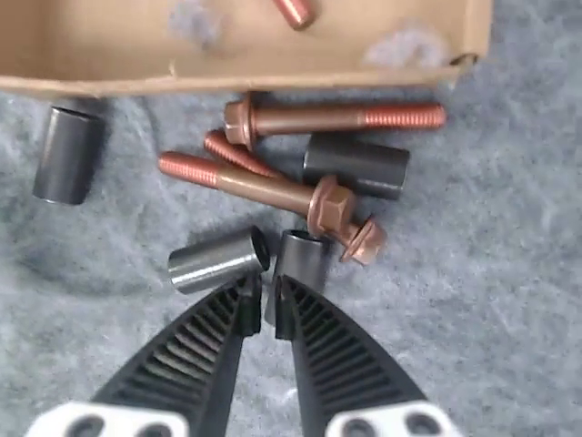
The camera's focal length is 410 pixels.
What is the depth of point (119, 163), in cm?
16.8
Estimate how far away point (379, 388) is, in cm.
8.4
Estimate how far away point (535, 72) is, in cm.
14.0
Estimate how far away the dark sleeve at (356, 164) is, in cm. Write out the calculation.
True size ≈ 3.4 cm
Opposite edges: (304, 153), (405, 175)
Size in the image = sqrt((405 - 304)^2 + (175 - 153)^2) = 103 px
Depth = focal length * true size / size in the image = 410 * 3.4 / 103 = 13.5 cm
